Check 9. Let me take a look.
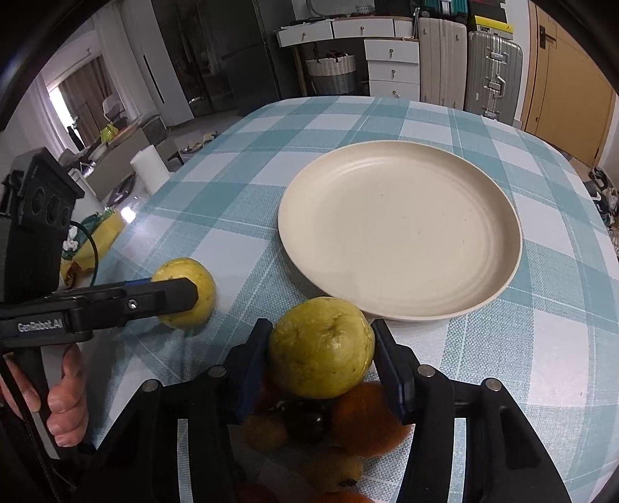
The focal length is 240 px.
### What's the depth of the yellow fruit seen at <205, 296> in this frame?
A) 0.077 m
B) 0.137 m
B

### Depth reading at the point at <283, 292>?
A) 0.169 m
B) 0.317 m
A

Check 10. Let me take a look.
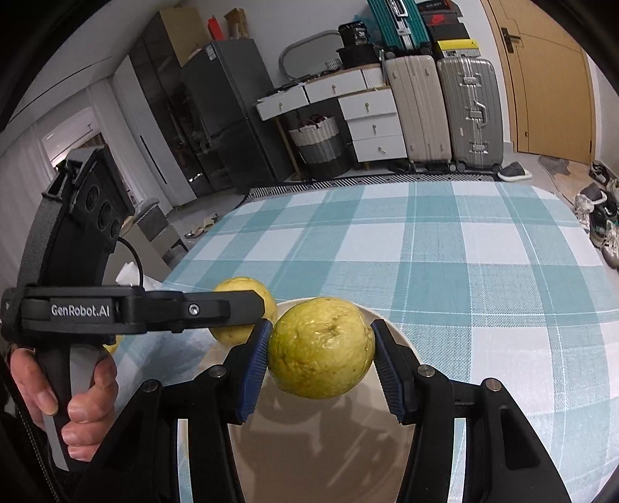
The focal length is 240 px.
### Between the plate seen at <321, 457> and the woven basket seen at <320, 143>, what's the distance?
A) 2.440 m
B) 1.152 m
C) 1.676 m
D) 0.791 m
C

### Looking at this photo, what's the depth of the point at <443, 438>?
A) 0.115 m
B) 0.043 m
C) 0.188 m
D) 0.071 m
B

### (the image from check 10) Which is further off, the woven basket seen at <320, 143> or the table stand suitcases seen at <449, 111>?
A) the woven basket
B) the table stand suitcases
A

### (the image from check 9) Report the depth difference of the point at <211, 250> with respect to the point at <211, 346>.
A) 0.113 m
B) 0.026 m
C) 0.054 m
C

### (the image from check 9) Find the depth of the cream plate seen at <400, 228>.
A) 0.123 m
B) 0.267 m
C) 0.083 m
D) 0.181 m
D

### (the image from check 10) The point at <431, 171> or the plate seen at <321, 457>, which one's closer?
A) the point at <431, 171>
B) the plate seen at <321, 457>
B

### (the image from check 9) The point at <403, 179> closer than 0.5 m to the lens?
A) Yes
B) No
A

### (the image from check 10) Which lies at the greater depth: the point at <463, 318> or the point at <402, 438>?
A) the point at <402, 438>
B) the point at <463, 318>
B

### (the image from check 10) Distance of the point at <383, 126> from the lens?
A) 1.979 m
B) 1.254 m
B

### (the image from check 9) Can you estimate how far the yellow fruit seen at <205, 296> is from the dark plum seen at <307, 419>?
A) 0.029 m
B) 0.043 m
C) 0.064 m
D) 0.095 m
D

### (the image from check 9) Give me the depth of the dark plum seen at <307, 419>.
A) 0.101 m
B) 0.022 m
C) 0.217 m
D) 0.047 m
A

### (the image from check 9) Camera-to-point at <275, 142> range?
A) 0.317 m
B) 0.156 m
A

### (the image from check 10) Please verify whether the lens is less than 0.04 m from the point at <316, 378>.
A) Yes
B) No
B

